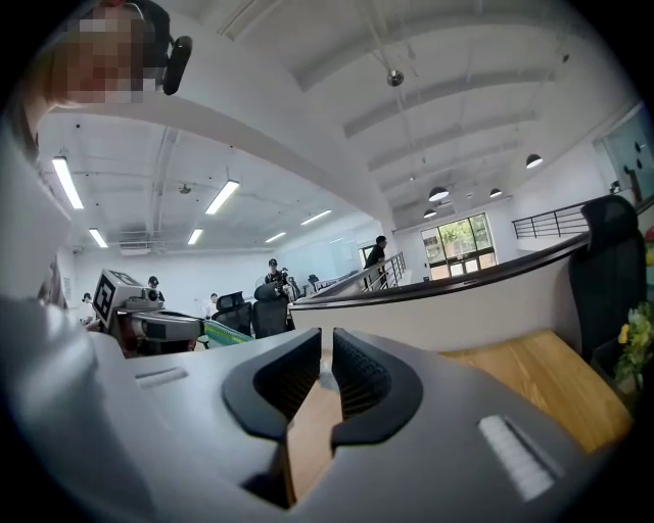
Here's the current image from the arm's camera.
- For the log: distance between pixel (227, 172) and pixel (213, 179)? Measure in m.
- 0.44 m
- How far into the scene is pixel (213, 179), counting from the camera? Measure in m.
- 2.90 m
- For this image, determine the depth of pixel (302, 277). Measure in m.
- 6.50 m
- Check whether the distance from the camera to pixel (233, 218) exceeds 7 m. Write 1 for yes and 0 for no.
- 0
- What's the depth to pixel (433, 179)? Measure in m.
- 4.88 m
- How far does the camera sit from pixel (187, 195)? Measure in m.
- 3.00 m
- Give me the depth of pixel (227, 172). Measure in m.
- 2.83 m
